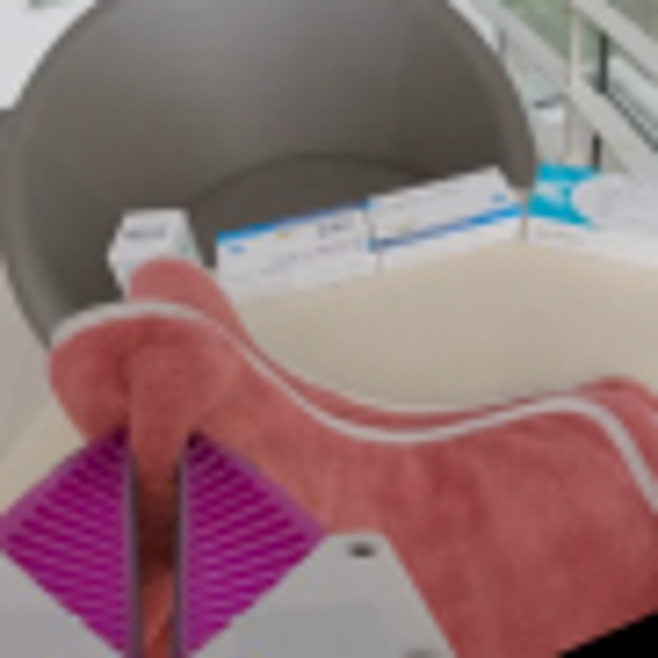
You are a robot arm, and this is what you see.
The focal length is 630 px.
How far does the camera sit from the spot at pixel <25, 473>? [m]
About 0.358 meters

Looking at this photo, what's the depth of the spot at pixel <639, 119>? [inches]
About 95.5 inches

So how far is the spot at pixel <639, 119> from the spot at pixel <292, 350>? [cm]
About 261.3 centimeters

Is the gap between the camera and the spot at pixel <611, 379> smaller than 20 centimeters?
Nope

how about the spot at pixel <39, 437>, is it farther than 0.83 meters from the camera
Nope

